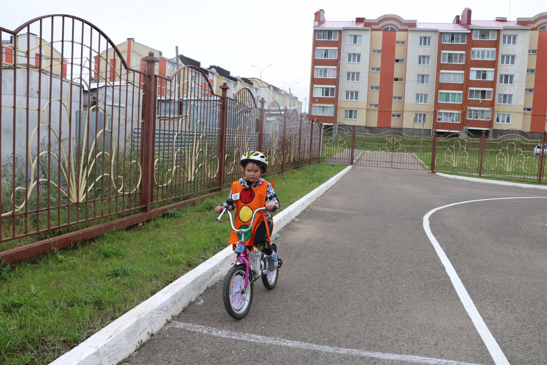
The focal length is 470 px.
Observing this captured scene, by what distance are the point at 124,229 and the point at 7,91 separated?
2425 mm

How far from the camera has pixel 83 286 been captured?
4281 millimetres

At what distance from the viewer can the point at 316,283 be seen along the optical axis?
5.36 m

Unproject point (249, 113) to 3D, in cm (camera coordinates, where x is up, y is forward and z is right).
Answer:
(182, 1242, -63)

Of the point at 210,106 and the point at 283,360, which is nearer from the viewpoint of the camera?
the point at 283,360

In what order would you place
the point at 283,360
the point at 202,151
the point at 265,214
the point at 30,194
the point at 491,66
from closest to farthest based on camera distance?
the point at 283,360
the point at 265,214
the point at 30,194
the point at 202,151
the point at 491,66

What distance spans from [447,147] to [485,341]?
22605 mm

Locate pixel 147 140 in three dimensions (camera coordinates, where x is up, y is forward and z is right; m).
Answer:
(0.64, 7.15, -1.93)

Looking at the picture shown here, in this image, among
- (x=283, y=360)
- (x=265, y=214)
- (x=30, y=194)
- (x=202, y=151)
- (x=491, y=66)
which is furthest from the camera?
(x=491, y=66)

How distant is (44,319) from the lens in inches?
140

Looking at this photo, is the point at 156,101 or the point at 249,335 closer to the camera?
the point at 249,335

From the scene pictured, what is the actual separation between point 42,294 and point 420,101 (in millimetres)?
62283

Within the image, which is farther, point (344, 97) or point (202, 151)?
point (344, 97)

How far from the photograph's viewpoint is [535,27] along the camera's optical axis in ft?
199

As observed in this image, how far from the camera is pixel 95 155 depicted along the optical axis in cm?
602

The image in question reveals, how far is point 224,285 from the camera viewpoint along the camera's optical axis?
12.9ft

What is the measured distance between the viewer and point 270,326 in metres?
4.11

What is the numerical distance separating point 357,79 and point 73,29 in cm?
6049

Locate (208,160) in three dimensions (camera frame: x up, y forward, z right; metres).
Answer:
(0.45, 9.82, -1.36)

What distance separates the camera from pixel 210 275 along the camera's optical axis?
509 centimetres

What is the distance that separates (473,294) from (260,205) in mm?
2599

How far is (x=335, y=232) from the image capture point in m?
8.26

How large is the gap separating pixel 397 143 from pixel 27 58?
25260mm
